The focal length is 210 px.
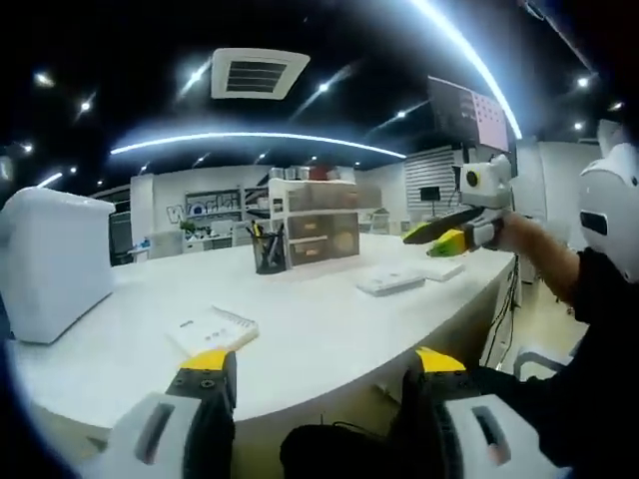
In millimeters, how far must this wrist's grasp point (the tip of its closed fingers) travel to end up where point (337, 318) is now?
147

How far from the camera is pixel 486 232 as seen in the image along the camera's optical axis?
8.02 inches

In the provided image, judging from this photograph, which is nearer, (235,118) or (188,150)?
(235,118)

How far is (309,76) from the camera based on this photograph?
6.646ft

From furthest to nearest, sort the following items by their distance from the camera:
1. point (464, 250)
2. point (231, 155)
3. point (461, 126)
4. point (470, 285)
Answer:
point (231, 155), point (461, 126), point (470, 285), point (464, 250)

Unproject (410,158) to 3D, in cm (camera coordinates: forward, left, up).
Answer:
(477.8, -227.8, 249.6)

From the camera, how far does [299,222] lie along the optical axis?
538 millimetres

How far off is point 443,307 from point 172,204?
573.8 centimetres

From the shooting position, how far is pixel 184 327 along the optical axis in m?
0.214

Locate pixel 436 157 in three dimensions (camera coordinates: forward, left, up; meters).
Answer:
(4.245, -2.776, 2.367)

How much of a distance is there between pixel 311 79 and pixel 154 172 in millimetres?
4677

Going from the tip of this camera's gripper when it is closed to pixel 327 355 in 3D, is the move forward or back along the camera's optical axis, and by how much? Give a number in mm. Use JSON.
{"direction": "forward", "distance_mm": 64}

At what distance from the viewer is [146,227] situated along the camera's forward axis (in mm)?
3687

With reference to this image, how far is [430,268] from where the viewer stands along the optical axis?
40.0 cm

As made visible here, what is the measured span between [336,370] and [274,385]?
56 mm

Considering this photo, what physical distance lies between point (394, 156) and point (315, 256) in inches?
216.70

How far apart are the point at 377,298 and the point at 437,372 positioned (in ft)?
0.813

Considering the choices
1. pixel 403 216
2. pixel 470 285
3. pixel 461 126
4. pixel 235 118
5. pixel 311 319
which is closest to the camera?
pixel 311 319

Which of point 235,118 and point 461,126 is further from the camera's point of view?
point 235,118

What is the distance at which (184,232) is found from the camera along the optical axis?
1993 mm

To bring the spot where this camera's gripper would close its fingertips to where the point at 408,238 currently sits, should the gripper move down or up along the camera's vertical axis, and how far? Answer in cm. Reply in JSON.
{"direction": "up", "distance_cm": 7.1}

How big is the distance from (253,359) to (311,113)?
12.435ft

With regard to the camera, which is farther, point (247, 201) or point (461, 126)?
point (247, 201)

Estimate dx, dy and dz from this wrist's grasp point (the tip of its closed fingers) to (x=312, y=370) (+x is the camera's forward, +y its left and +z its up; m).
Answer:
(0.043, 0.008, -0.054)

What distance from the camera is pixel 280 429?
0.116 meters

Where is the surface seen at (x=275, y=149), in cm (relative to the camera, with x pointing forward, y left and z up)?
(445.7, 115.3, 246.7)

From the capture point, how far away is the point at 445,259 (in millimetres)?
459
